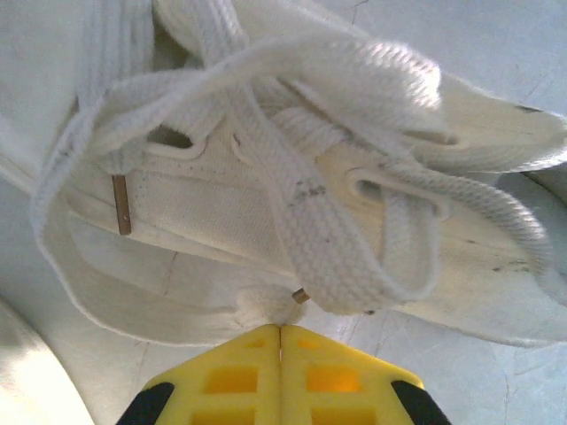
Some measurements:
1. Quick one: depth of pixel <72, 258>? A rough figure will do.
About 102 mm
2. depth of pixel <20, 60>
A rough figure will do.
About 84 mm
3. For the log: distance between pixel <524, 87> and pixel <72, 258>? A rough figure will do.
About 220 mm
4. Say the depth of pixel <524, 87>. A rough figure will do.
About 180 mm
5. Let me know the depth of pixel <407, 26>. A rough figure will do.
About 165 mm
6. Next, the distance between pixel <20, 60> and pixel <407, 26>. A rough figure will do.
About 158 mm
